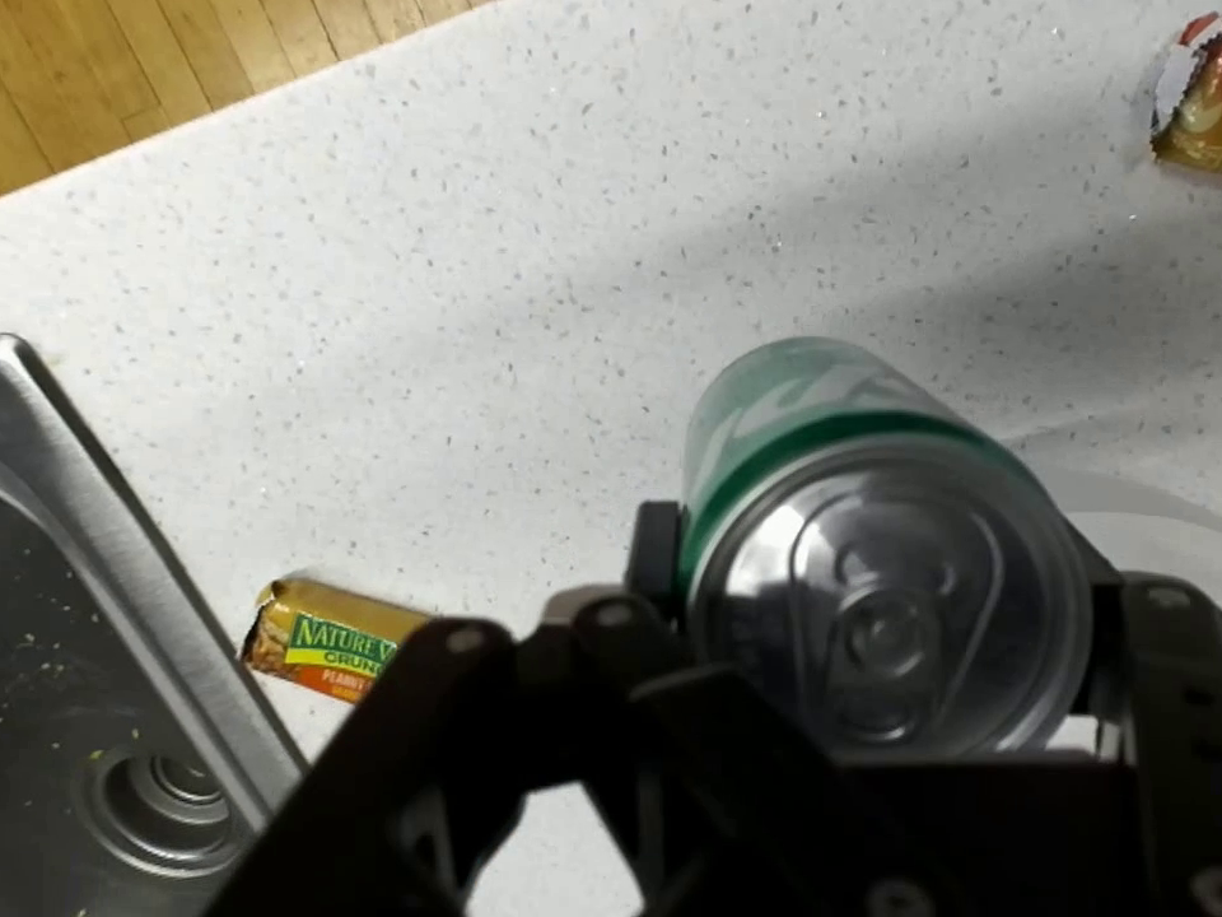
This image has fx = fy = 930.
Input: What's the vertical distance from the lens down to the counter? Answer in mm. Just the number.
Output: 329
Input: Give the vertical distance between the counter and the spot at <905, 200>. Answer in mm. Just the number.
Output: 0
